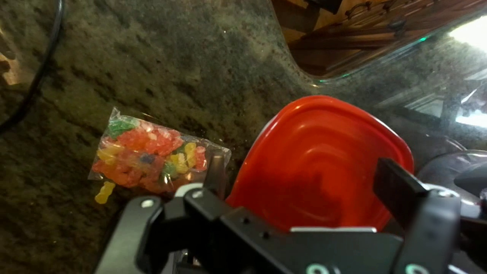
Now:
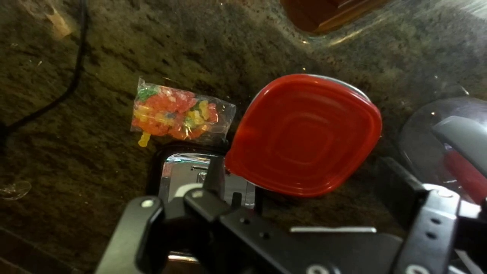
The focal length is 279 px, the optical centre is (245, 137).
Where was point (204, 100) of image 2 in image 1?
[191, 141]
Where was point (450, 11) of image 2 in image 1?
[448, 63]
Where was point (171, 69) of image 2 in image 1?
[155, 101]
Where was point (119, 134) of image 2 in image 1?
[70, 186]
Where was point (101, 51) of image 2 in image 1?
[69, 73]
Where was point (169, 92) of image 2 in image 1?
[149, 127]
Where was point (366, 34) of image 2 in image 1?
[372, 78]
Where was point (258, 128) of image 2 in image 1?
[270, 166]
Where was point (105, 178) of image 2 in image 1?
[35, 252]
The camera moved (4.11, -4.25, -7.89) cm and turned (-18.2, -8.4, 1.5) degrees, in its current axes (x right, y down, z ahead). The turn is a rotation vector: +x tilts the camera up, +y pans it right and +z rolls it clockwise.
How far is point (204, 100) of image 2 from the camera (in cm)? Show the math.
In image 1: (191, 141)
Lens distortion: small
Without the rotation = (191, 141) rotated by (18.2, 8.4, -1.5) degrees = (230, 51)
Parallax in y = 51 − 100 = -49 px
Pixels from centre = 51 − 137 = -86 px
Depth = (focal length × move down − pixels from centre × move ahead) ÷ parallax = (279 × (-4.25) − (-86) × (-7.89)) ÷ (-49) = (-1185.75 − 678.54) ÷ (-49) = -1864.29 ÷ (-49) = 38.0 cm
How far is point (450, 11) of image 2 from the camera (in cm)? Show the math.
In image 1: (448, 63)
Lens distortion: small
Without the rotation = (448, 63) rotated by (18.2, 8.4, -1.5) degrees = (560, -74)
Parallax in x = 560 − 450 = 110 px
Pixels from centre = 560 − 245 = 315 px
Depth = (focal length × move right − pixels from centre × move ahead) ÷ parallax = (279 × 4.11 − 315 × (-7.89)) ÷ 110 = (1146.69 − (-2485.35)) ÷ 110 = 3632.04 ÷ 110 = 33.0 cm
